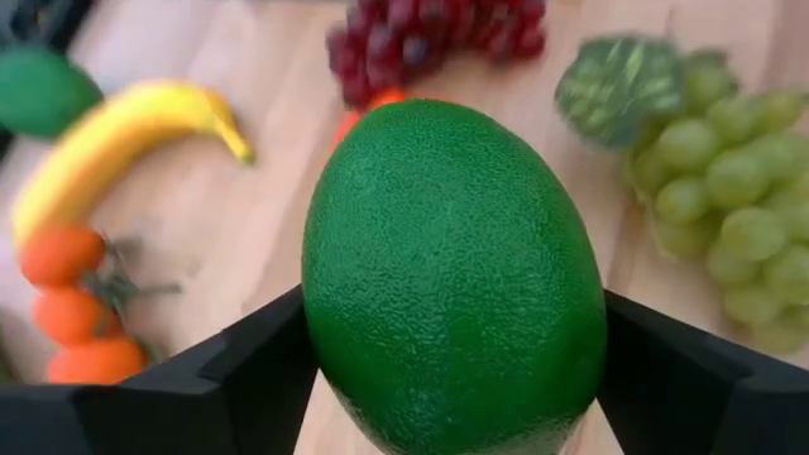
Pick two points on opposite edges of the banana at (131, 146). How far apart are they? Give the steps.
Physical size: about 15.4 cm
Edge pixels: (27, 185), (229, 111)
Size in pixels = sqrt((229 - 27)^2 + (185 - 111)^2) = 215 px
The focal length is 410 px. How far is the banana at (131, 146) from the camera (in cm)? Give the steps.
Distance from the camera = focal length * physical size / size in pixels = 410 * 15.4 / 215 = 29.4 cm
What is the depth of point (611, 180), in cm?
20.8
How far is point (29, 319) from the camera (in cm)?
29.1
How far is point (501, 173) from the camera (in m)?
0.075
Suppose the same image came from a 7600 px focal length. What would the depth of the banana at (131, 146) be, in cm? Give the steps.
Distance from the camera = focal length * physical size / size in pixels = 7600 * 15.4 / 215 = 544.4 cm
